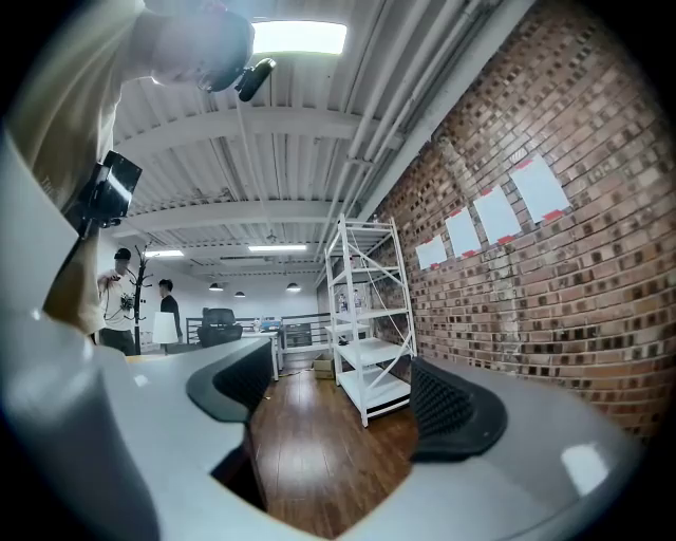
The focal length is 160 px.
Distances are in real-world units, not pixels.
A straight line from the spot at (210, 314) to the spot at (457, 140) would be 8.7 feet long.
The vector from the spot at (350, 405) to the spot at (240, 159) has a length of 10.5 feet.
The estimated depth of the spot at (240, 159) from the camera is 5.4 feet.
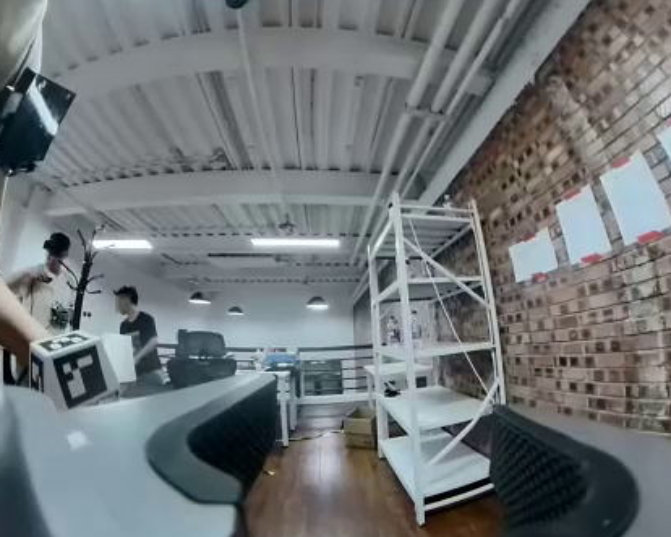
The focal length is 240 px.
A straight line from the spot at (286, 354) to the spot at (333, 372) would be 6.5 feet long.
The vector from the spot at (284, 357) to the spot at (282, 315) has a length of 8.5 feet.
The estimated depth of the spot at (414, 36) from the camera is 4.0 feet.
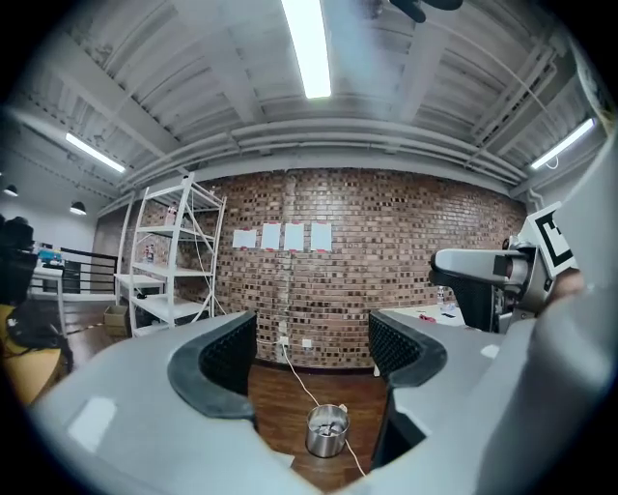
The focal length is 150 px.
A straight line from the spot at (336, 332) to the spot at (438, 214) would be 5.9 feet long.
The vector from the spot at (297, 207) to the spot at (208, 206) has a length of 3.9 feet.
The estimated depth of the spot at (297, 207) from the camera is 5.3 feet.
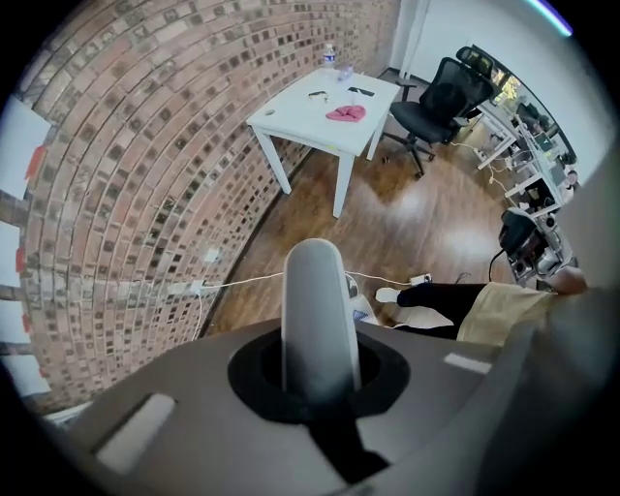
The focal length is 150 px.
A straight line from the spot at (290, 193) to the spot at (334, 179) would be 1.4 feet long.
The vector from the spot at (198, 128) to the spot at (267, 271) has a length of 3.4 feet.
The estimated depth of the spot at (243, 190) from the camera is 2.8 feet.
